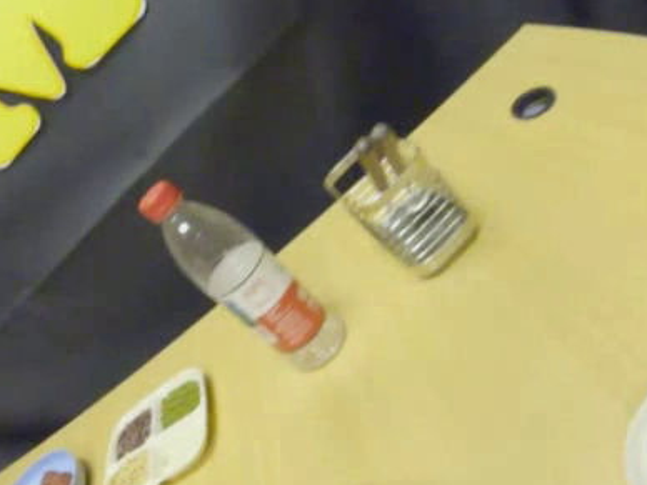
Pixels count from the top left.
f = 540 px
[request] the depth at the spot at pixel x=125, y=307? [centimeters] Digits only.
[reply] 83.6
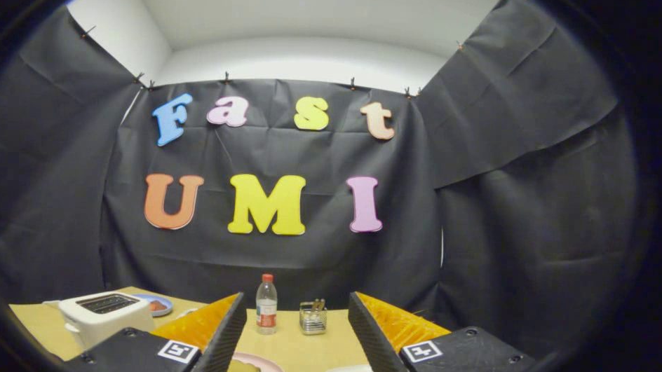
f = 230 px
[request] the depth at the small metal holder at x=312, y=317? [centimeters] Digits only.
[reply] 57.1
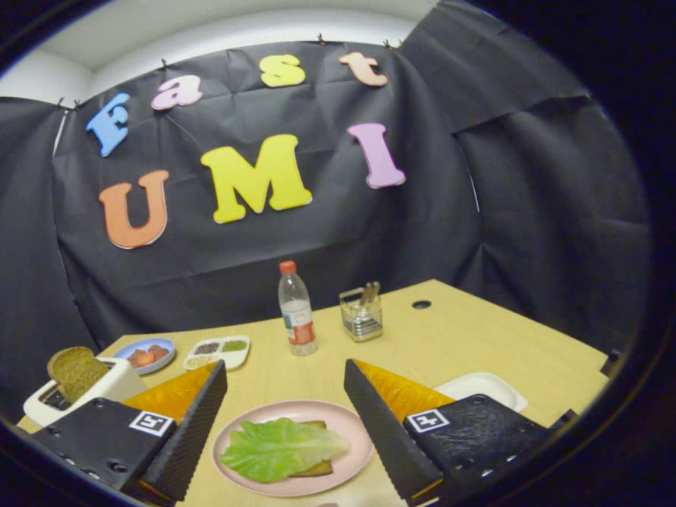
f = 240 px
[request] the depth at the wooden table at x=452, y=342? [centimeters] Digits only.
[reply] 43.6
